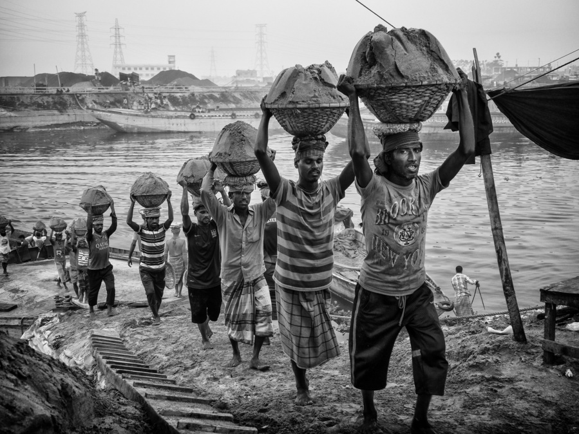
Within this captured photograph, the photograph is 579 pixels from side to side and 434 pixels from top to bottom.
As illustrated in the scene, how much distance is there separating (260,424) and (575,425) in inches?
84.6

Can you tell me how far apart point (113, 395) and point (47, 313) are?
592 centimetres

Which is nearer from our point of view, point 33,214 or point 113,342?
point 113,342

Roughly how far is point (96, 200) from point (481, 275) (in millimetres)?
12793

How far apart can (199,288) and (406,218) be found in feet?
10.3

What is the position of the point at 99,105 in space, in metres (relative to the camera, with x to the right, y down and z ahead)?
(-21.67, -12.67, 58.02)

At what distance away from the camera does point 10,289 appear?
438 inches

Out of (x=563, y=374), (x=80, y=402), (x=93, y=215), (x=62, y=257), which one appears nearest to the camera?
(x=80, y=402)

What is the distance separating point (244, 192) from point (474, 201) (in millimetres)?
24919

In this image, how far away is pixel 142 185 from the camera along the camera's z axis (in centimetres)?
708

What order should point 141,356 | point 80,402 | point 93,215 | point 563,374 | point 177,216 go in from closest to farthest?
point 80,402 < point 563,374 < point 141,356 < point 93,215 < point 177,216

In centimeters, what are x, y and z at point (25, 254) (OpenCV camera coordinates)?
(-739, 104, 1427)

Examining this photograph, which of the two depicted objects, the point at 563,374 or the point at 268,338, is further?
the point at 268,338

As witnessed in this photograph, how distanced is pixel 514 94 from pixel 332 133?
55.0m

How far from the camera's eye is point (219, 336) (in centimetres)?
619

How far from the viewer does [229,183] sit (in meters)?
4.83

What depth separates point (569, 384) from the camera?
391cm

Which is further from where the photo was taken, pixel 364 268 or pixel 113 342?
pixel 113 342

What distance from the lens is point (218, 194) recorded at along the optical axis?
675 cm

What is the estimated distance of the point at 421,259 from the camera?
10.8ft

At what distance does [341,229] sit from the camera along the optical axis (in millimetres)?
14342

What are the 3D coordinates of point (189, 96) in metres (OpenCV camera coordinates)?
(-12.90, -15.53, 65.60)

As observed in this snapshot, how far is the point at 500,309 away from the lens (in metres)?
13.7
